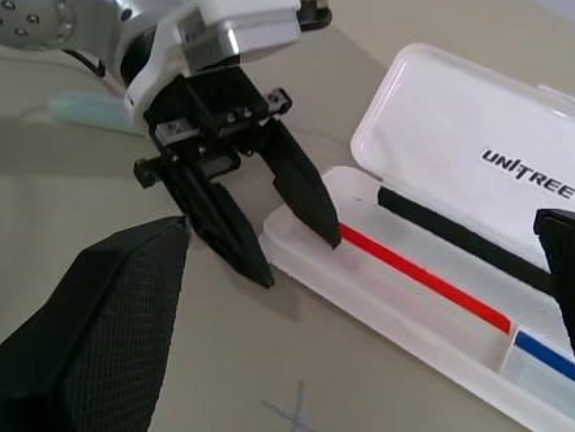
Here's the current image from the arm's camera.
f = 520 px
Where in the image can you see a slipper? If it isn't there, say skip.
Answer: skip
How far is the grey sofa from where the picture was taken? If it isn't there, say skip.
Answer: skip
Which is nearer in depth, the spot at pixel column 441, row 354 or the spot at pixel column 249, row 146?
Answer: The spot at pixel column 441, row 354 sits closer.
